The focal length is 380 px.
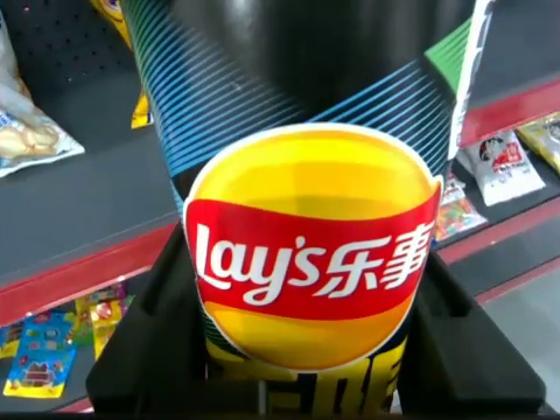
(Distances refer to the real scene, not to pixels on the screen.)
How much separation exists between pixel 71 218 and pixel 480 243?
789 millimetres

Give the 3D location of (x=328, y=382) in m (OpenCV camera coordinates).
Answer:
(0.009, 0.033, 0.072)

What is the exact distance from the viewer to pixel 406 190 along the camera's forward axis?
0.057 meters

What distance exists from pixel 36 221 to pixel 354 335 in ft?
1.379

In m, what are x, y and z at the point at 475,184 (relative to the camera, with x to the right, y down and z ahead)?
(0.444, -0.057, 0.880)

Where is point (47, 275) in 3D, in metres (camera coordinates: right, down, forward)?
(-0.226, 0.064, 0.355)

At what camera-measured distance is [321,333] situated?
0.066m

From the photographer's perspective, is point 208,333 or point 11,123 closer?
point 208,333

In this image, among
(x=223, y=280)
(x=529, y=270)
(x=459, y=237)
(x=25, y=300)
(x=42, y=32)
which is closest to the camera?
(x=223, y=280)

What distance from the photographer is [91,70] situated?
531mm

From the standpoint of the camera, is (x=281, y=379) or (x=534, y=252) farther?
(x=534, y=252)

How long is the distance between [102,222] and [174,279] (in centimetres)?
33.1

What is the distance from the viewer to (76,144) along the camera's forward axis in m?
0.448

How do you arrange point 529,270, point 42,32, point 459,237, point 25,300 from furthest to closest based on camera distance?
point 529,270 > point 459,237 > point 42,32 > point 25,300

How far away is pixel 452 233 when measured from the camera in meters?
0.800

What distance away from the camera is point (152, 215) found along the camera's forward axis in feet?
1.229

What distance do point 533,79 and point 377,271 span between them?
491 mm

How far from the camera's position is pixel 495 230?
0.828 meters

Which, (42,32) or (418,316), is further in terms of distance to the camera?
(42,32)

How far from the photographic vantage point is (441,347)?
2.71 inches

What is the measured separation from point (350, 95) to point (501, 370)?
0.053 metres

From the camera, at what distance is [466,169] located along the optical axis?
0.907 m

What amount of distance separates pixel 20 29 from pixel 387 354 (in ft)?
1.912
